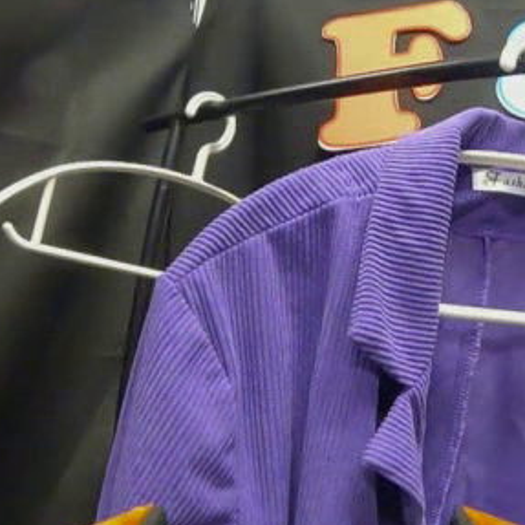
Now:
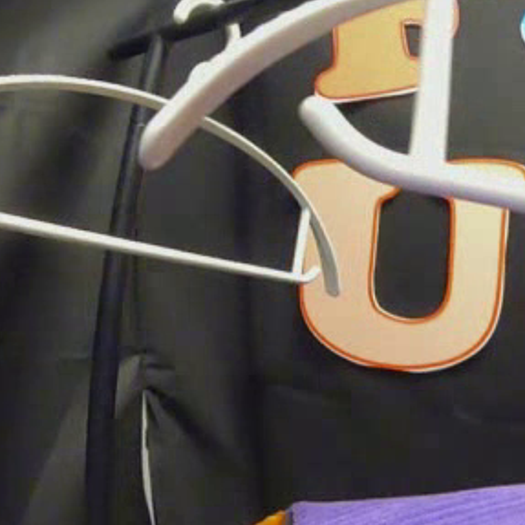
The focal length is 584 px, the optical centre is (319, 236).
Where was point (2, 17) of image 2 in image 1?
[60, 68]
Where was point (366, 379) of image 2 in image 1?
hidden
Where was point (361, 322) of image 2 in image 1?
hidden
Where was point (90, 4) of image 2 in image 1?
[134, 52]
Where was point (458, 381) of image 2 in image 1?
hidden
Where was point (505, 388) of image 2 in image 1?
hidden
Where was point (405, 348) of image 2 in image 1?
hidden
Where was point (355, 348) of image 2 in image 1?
hidden
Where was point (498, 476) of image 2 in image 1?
hidden
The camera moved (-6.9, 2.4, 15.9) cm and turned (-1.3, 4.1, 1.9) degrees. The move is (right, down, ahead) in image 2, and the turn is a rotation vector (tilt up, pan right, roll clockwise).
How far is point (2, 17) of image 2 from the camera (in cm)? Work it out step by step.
Match in image 1: (60, 68)
Lens distortion: too large to triangulate
Depth by eye ~ 66.1 cm
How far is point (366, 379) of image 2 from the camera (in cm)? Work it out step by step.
Match in image 1: hidden, so can't triangulate
Depth by eye ~ 73.2 cm
